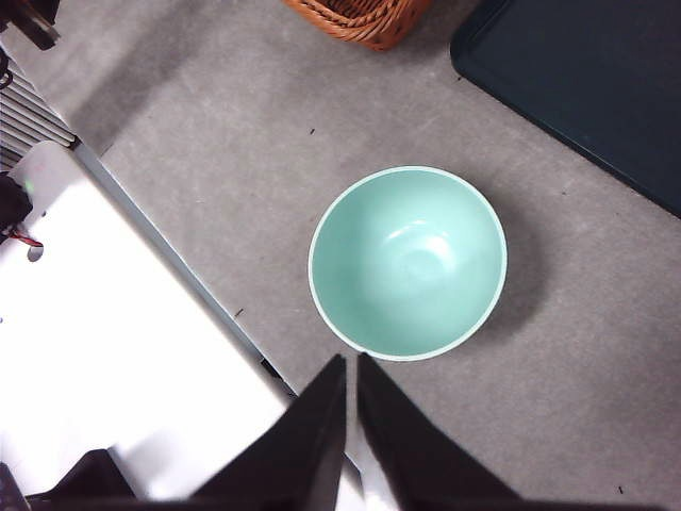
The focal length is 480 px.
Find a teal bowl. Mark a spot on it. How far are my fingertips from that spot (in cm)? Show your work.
Where the fingertips would meet: at (352, 369), depth: about 12.3 cm
Teal bowl: at (408, 262), depth: about 33.9 cm
Ahead = object depth - fingertip depth = 33.9 - 12.3 = 21.6 cm
Right of the fingertips: about 4.1 cm
Down from the fingertips: about -2.4 cm
Straight-line distance = sqrt(ahead^2 + right^2 + down^2) = sqrt(21.6^2 + 4.1^2 + (-2.4)^2) = 22.1 cm
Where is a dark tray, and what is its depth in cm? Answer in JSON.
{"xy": [596, 86], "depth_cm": 32.9}
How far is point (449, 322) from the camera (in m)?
0.302
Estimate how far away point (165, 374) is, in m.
0.373
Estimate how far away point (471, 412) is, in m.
0.305
